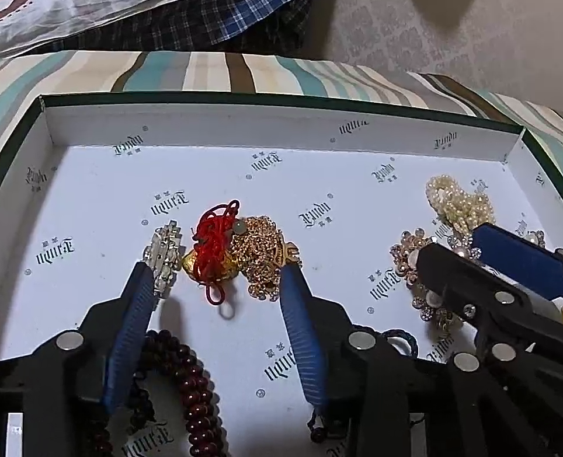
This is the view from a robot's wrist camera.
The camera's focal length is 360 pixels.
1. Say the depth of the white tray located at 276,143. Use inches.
7.9 in.
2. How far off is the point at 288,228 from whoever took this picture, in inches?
6.8 in.
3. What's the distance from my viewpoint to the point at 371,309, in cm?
15.4 cm.
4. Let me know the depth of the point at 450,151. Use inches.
9.0 in.
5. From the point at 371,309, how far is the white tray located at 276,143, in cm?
10.5 cm.
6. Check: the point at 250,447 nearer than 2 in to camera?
No.
